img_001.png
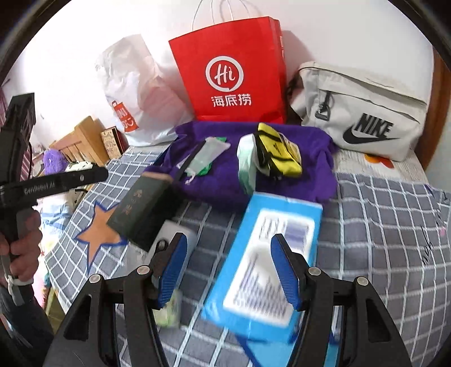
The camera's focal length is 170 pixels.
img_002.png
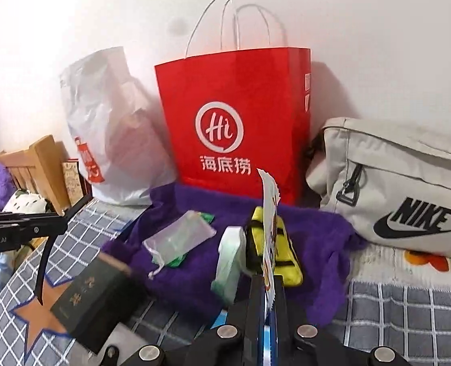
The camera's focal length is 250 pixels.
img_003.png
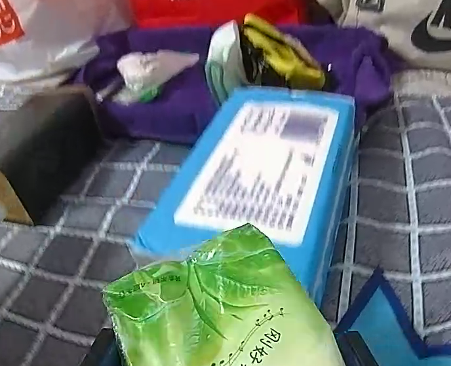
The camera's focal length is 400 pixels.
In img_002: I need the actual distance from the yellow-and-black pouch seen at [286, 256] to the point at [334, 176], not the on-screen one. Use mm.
147 mm
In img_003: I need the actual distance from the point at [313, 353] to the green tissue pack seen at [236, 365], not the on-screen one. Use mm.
20 mm
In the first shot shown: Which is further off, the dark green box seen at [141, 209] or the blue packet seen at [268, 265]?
the dark green box
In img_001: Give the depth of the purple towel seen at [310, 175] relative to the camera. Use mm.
277 mm
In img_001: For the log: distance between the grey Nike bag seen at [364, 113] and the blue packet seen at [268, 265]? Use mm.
331 mm
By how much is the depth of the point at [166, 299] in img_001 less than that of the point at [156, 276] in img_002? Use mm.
252 mm
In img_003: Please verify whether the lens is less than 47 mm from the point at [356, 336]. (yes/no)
no
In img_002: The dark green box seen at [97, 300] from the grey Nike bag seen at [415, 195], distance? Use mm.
434 mm
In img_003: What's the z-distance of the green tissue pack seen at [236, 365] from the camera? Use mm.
95 mm
